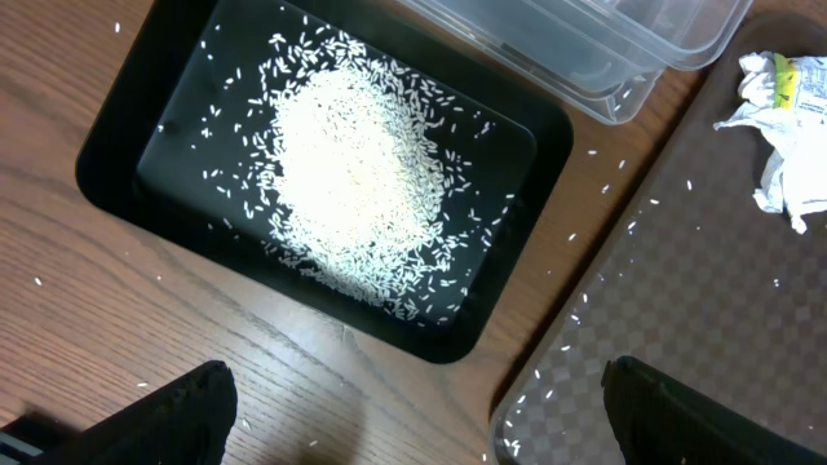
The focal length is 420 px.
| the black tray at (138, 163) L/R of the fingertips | left |
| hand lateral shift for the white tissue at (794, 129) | 0.261 meters right |
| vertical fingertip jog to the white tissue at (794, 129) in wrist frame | 0.010 meters up |
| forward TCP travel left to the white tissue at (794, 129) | 0.219 meters |
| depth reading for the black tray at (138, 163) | 0.287 meters |
